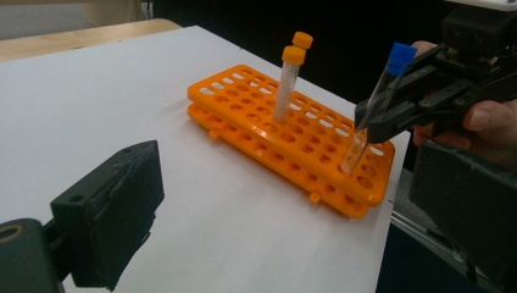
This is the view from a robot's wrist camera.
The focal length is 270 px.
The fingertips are 14.6 cm off the work surface.
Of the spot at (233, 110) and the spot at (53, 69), the spot at (53, 69) is lower.
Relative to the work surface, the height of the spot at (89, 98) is 0.0 cm.
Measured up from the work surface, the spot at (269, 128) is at 4.4 cm.
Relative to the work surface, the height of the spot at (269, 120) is 4.8 cm.
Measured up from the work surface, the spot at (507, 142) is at 12.7 cm.
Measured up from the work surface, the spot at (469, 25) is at 19.5 cm.
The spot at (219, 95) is 4.8 cm above the work surface.
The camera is 21.7 cm above the work surface.
